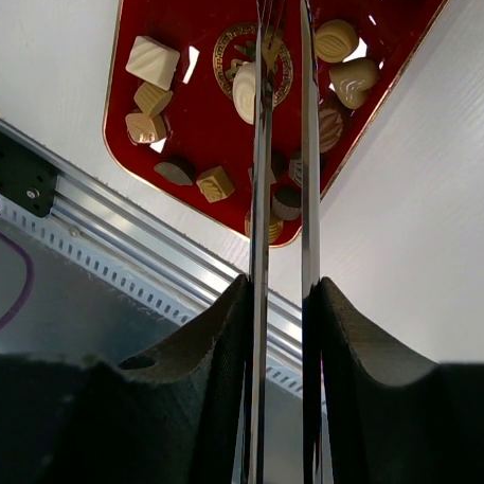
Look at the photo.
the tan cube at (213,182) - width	1 inch
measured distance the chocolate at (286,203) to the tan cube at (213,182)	2 inches
